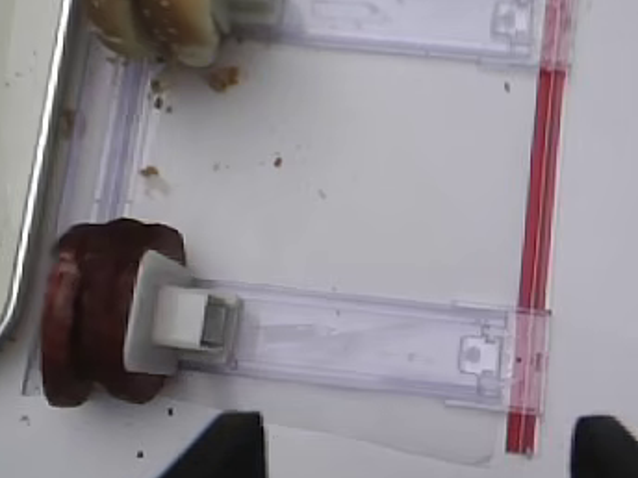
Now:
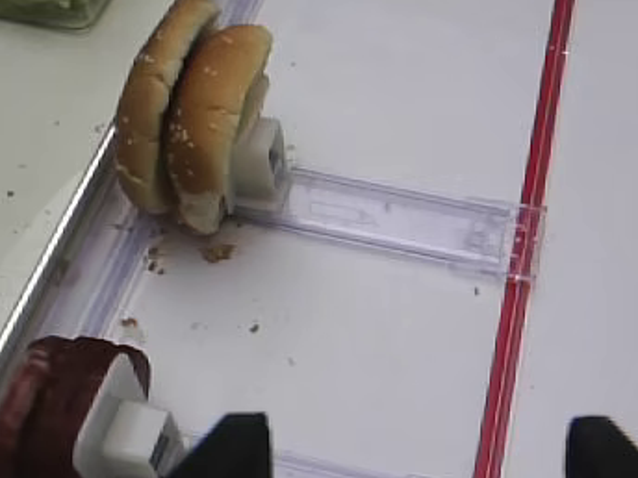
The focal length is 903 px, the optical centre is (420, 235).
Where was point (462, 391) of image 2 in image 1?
[501, 205]
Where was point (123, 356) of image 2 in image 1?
[151, 251]
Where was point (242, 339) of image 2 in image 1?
[266, 176]
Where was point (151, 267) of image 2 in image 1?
[157, 104]
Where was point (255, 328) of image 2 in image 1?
[278, 162]
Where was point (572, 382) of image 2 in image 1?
[616, 180]
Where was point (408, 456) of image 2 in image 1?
[453, 280]
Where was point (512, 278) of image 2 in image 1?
[546, 66]
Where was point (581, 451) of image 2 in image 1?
on the gripper
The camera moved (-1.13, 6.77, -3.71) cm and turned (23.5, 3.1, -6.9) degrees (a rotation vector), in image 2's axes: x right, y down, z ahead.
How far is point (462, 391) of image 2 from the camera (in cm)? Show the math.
In image 1: (501, 205)
Lens distortion: small
With the camera's turn undone = (501, 205) rotated by (-23.5, -3.1, 6.9) degrees = (435, 599)
Shift in y = 599 − 391 = 208 px
Pixels from centre = 599 − 235 = 364 px
Depth = (focal length × move down − pixels from centre × move ahead) / shift = (903 × 6.77 − 364 × (-3.71)) / 208 = (6113.31 − (-1350.44)) / 208 = 7463.75 / 208 = 35.9 cm
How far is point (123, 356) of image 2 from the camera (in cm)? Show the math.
In image 1: (151, 251)
Lens distortion: small
With the camera's turn undone = (151, 251) rotated by (-23.5, -3.1, 6.9) degrees = (45, 609)
Shift in y = 609 − 356 = 253 px
Pixels from centre = 609 − 235 = 374 px
Depth = (focal length × move down − pixels from centre × move ahead) / shift = (903 × 6.77 − 374 × (-3.71)) / 253 = (6113.31 − (-1387.54)) / 253 = 7500.85 / 253 = 29.6 cm
